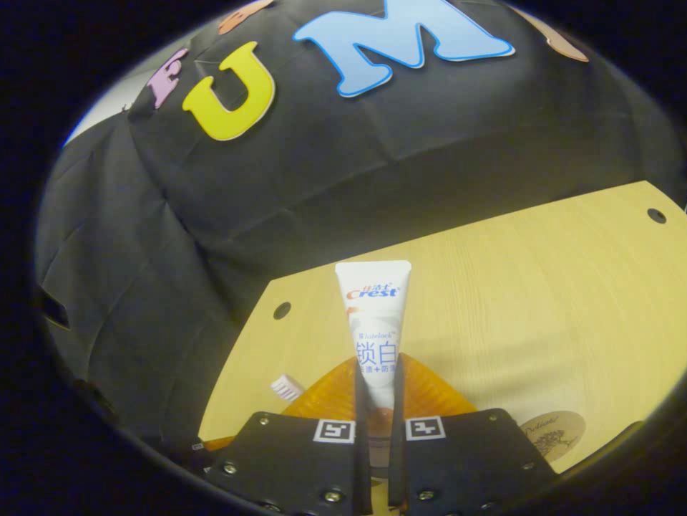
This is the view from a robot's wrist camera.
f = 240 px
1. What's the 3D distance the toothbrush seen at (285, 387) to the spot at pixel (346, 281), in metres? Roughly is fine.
0.09
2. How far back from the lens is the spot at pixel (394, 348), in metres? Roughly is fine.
0.11
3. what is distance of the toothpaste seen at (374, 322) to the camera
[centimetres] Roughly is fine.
11
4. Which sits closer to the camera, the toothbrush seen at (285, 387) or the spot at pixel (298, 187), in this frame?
toothbrush seen at (285, 387)
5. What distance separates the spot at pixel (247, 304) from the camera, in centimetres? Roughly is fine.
95
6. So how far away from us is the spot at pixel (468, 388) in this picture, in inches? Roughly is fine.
7
